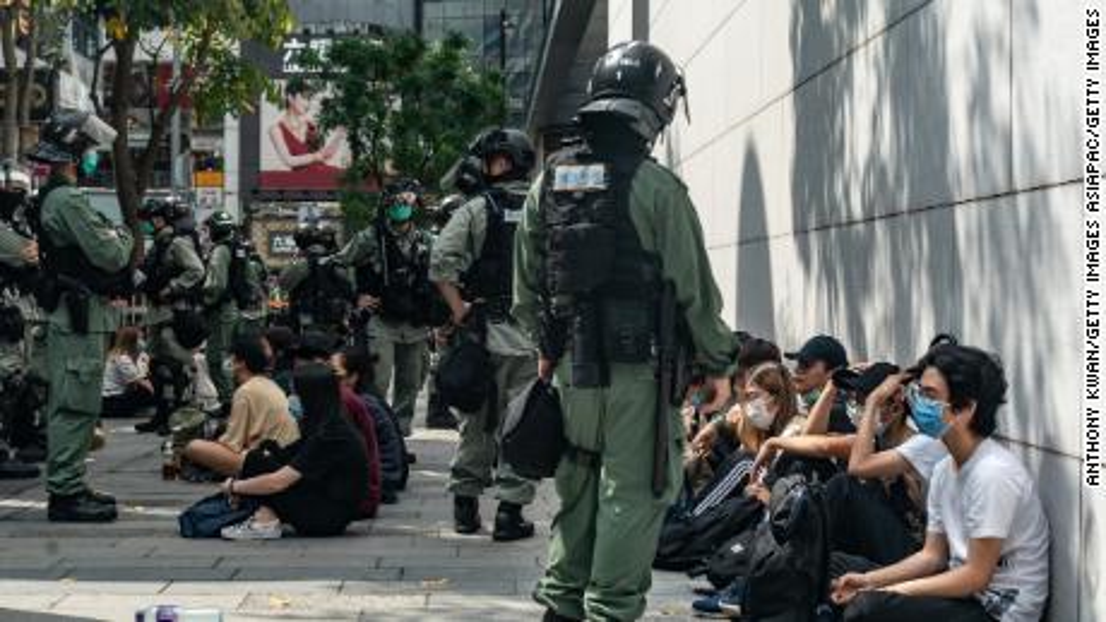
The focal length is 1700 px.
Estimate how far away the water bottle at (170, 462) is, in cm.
1163.3
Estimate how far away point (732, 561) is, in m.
7.008
